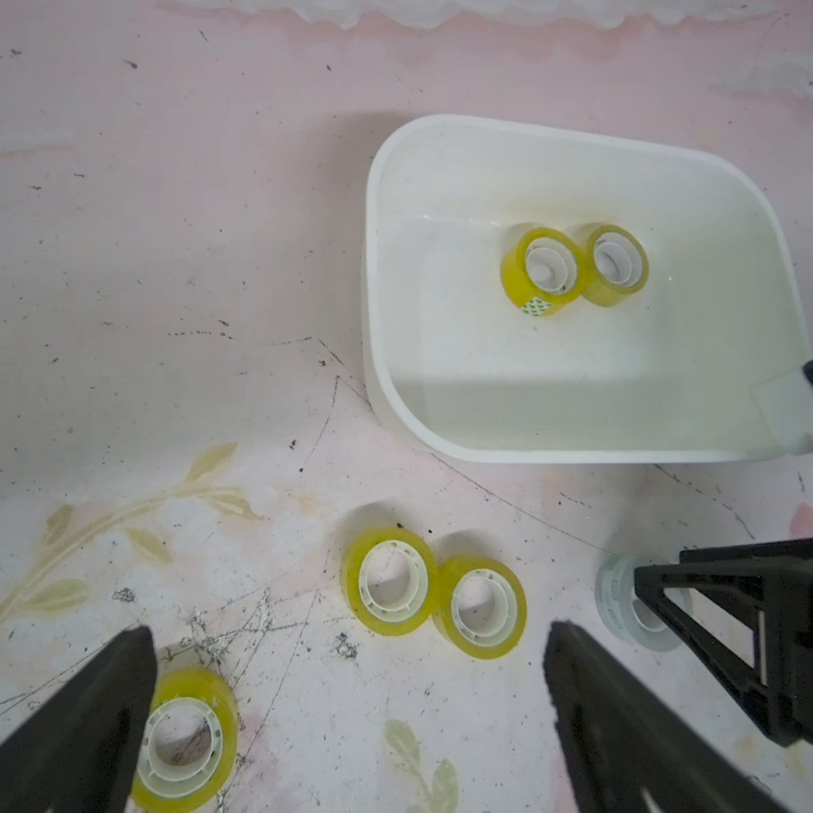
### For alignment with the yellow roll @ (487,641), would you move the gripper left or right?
right

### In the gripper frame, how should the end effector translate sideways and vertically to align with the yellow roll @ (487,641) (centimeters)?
6.9 right, 11.9 down

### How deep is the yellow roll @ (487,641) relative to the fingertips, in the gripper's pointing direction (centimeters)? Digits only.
9.0

